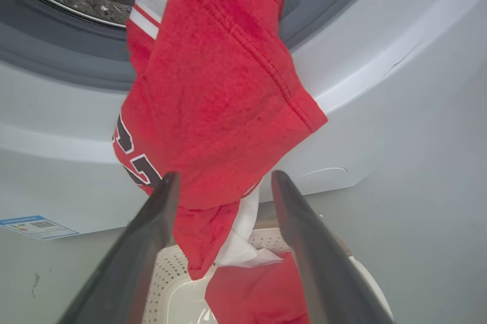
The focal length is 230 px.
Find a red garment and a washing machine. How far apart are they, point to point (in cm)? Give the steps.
Red garment: at (220, 110), depth ≈ 16.3 cm
Washing machine: at (33, 74), depth ≈ 16.4 cm
Gap across the image ≈ 14.0 cm
Depth gap = 16.4 − 16.3 = 0.1 cm
Distance = √(gap across the image² + depth gap²) = √(14.0² + 0.1²) = 14.0 cm
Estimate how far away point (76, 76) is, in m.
0.172
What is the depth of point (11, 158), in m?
0.208
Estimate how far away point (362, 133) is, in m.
0.281
